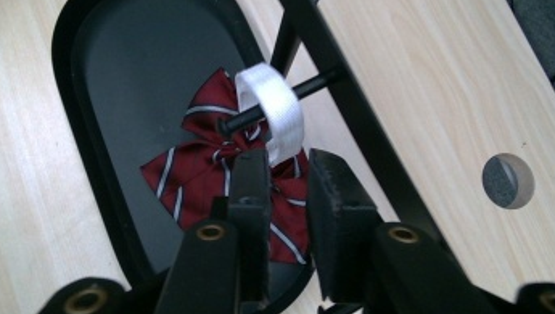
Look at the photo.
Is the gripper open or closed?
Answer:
The gripper is partly open, with a gap between its jaws.
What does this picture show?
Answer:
A black gripper is over a dark tray holding a dark red striped bow, next to a black peg with a white ring-shaped band hanging on it, all on a light wooden surface.
So how far away from us is the rack peg at (316, 84) in this picture in centimeters? A rough figure will do. Leave out the unit.
Answer:
11
